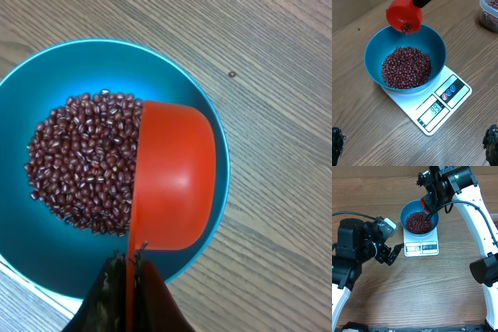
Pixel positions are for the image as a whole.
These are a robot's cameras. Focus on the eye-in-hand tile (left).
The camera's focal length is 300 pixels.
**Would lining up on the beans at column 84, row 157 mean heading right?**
Nope

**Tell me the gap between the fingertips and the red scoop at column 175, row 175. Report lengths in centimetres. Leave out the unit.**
3

